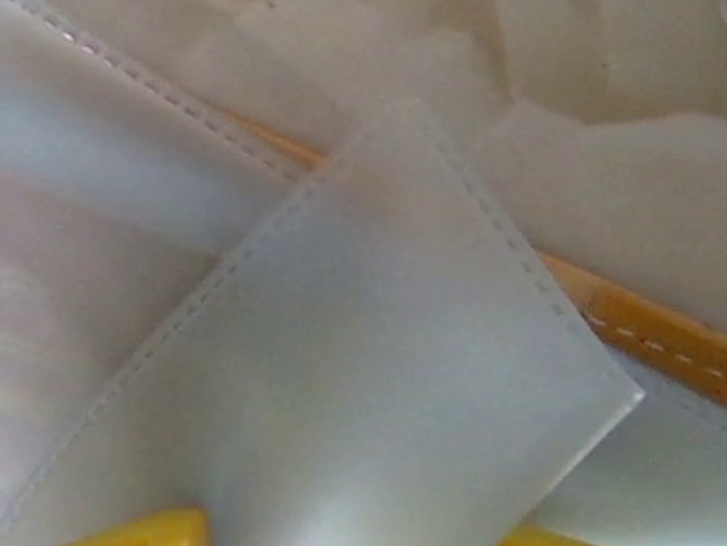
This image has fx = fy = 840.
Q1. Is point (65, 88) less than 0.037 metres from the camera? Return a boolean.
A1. False

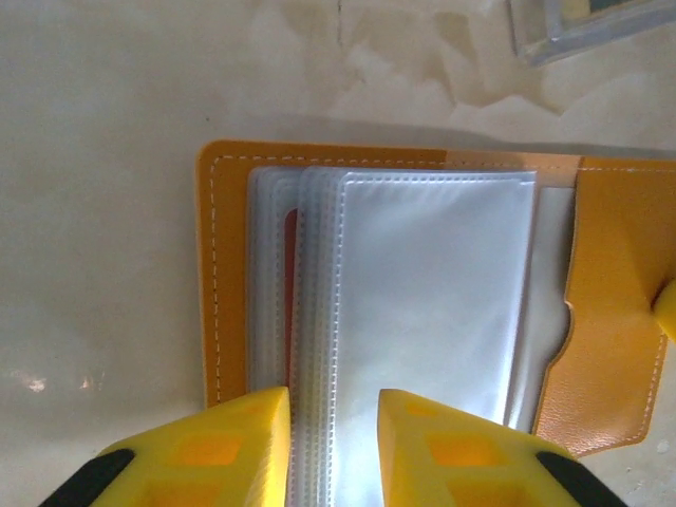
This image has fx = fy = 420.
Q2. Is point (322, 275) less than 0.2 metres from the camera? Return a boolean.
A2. True

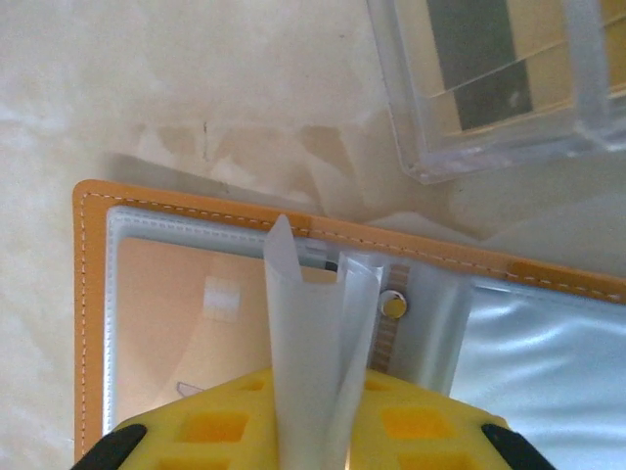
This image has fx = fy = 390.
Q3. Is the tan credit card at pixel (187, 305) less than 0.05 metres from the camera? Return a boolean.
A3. False

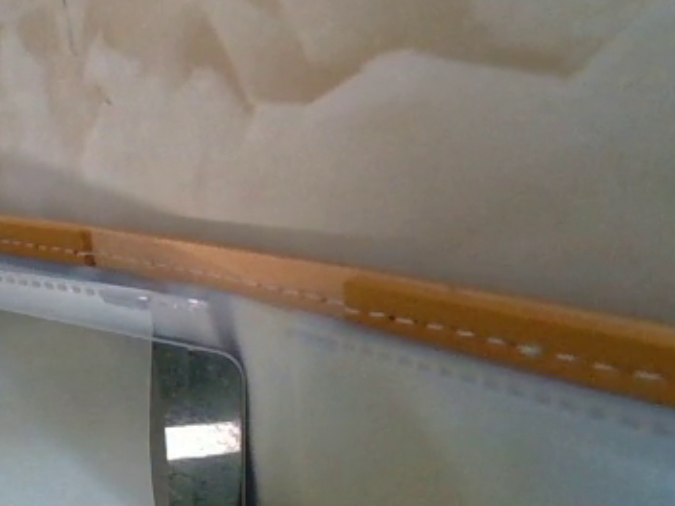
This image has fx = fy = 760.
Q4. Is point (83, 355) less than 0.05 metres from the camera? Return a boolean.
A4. False

